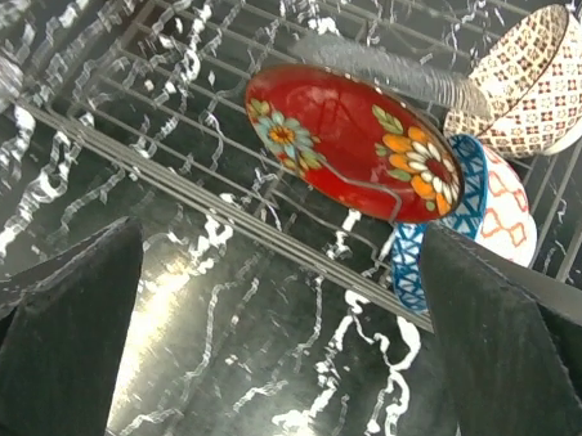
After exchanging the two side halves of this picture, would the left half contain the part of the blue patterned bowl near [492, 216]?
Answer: yes
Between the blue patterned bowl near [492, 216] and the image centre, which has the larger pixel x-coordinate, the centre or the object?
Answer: the object
